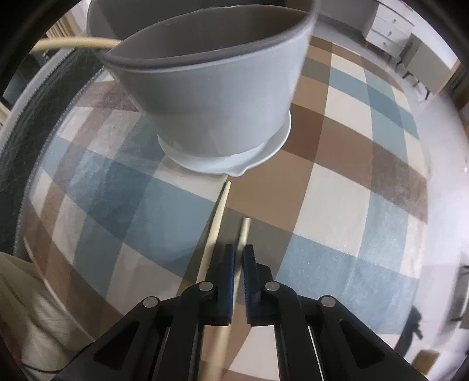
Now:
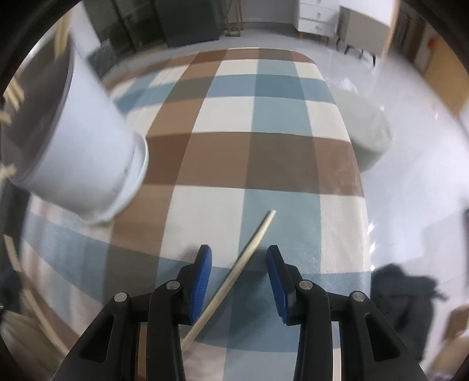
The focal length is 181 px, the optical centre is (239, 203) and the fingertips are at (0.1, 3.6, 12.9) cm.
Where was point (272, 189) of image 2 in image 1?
[385, 198]
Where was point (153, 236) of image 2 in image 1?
[289, 209]
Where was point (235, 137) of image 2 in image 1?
[361, 140]
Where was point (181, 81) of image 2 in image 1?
[308, 59]
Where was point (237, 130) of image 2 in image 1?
[362, 134]
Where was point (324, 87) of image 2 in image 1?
[412, 122]
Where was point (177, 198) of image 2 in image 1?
[315, 178]
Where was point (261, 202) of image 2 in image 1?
[378, 206]
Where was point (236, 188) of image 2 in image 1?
[365, 187]
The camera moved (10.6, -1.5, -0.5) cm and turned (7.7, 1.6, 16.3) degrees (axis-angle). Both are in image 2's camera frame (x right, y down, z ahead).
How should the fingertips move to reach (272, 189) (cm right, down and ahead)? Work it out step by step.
Match in image 1: (385, 198)
Lens distortion: too large to triangulate
Estimated depth ≈ 14.1 cm
Right of the camera = (x - centre x) × depth / focal length = (272 - 239) × 14.1 / 181 = 2.6 cm
Down from the camera = (y - centre y) × depth / focal length = (189 - 203) × 14.1 / 181 = -1.1 cm
Offset = (right, down, depth) - fingertips = (2.6, -1.1, 14.1) - (0.1, 3.6, 12.9) = (2.5, -4.7, 1.2) cm
Is that point where the fingertips would close? no
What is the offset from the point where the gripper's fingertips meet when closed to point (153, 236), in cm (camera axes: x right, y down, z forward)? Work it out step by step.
Match in image 1: (289, 209)
Lens distortion: too large to triangulate
Estimated depth ≈ 13.5 cm
Right of the camera ≈ -7.1 cm
Down from the camera ≈ 2.7 cm
Offset = (right, down, depth) - fingertips = (-7.1, 2.7, 13.5) - (0.1, 3.6, 12.9) = (-7.2, -0.9, 0.6) cm
Is that point where the fingertips would close? no
